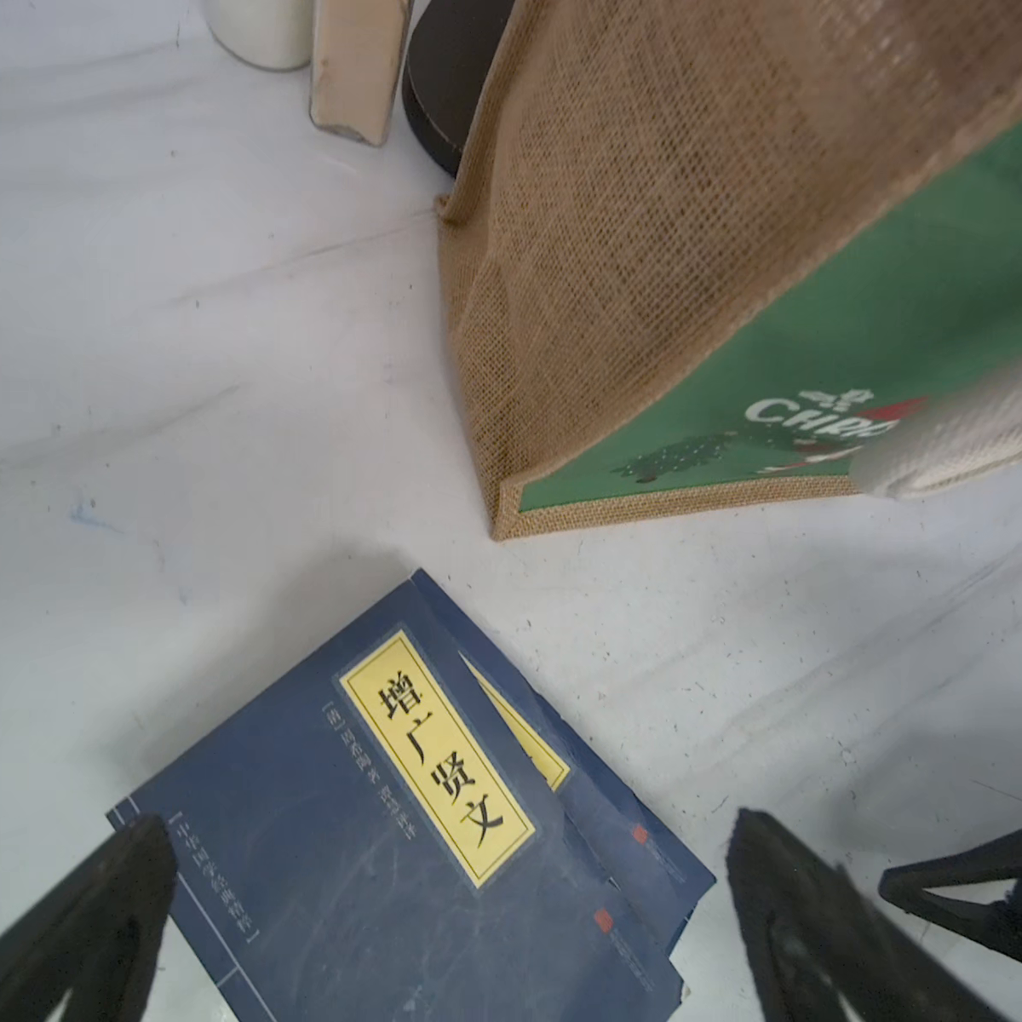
Want the bag @ <782, 210> closer to the image centre? Push it from which side, left or right? Answer: right
Would pulling the bag @ <782, 210> to the left bring it closer to the centre of the photo? Answer: yes
